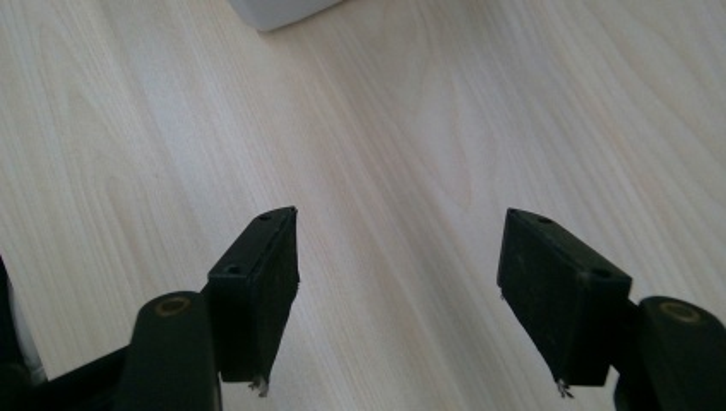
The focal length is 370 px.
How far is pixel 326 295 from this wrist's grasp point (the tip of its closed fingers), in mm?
93

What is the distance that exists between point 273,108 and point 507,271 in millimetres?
148

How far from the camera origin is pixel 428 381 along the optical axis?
18.8cm

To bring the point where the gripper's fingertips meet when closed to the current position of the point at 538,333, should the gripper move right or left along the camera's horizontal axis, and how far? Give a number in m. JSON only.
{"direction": "right", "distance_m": 0.030}

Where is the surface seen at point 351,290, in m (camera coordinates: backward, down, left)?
(-0.191, 0.044, 0.005)

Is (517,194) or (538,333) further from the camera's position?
(517,194)

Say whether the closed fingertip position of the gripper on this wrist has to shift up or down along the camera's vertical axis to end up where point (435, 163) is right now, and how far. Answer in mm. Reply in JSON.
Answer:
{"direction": "up", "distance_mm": 28}

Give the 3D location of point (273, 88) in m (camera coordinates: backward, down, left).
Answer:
(-0.198, -0.062, 0.047)

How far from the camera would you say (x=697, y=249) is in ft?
0.611

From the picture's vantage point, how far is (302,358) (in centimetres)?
19.1

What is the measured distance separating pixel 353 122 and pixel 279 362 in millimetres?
130

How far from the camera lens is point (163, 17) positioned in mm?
202

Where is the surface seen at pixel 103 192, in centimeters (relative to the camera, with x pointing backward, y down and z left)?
(-19.8, -0.7, 13.8)

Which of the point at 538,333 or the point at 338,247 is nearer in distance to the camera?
the point at 538,333

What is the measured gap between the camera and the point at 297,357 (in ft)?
0.626

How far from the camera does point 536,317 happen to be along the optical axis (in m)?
0.083

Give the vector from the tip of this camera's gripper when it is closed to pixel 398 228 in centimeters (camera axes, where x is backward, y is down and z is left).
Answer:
(-7.9, 0.6, -0.9)

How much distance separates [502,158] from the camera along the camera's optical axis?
0.627 feet

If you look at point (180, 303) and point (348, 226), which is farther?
point (348, 226)

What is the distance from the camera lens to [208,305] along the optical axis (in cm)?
6.8

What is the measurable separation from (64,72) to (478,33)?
225 millimetres

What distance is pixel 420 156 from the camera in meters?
0.193

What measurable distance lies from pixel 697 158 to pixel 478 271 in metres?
0.125

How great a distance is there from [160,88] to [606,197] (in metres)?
0.241

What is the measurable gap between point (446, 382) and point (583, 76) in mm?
173
